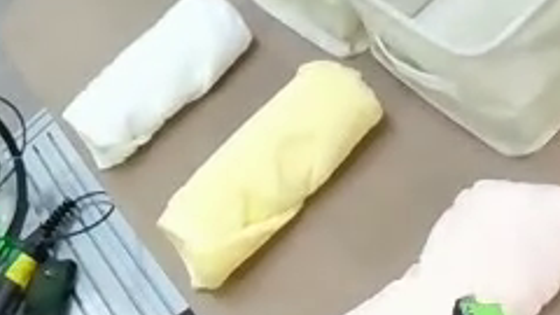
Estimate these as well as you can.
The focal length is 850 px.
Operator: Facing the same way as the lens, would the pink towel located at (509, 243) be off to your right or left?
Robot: right
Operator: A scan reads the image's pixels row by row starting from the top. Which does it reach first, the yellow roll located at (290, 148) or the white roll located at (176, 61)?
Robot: the white roll
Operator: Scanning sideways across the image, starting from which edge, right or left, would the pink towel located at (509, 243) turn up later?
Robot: left
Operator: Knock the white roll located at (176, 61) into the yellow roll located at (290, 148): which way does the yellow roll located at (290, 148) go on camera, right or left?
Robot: right
